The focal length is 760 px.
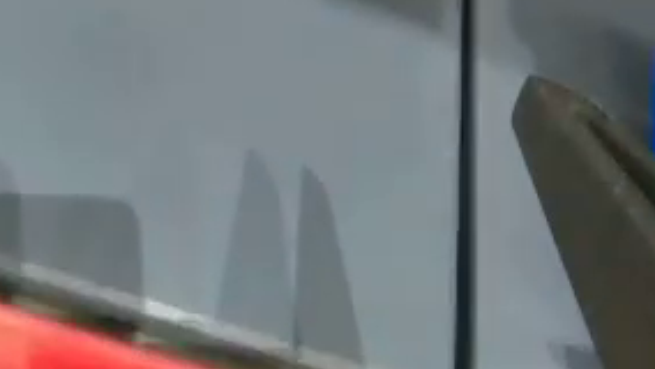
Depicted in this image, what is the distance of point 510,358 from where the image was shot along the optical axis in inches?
9.52

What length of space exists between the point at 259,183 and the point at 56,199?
0.061 metres

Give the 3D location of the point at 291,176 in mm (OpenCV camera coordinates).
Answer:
(-12, -2, 232)

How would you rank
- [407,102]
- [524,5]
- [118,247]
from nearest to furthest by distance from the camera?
[118,247] < [407,102] < [524,5]

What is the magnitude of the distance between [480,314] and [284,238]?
6.5 cm

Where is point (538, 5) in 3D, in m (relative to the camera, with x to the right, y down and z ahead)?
(0.081, -0.071, 0.318)

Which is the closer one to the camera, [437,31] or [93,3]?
[93,3]

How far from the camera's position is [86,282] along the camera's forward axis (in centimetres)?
19.0

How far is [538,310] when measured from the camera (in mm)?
254

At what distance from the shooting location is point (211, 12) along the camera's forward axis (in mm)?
243

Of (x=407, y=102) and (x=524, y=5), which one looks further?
(x=524, y=5)

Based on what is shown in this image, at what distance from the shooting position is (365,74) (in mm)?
261

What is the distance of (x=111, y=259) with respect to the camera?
19.6cm

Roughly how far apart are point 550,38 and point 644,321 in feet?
0.755

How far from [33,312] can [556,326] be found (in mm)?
159

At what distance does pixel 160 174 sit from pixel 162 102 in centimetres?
2.4

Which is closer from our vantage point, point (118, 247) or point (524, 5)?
point (118, 247)

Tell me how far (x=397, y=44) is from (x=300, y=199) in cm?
7.6

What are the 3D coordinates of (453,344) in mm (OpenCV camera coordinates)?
(34, 46, 233)

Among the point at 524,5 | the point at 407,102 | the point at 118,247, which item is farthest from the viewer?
the point at 524,5

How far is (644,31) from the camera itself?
0.339m

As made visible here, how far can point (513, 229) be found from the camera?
263 millimetres

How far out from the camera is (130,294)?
0.194 m
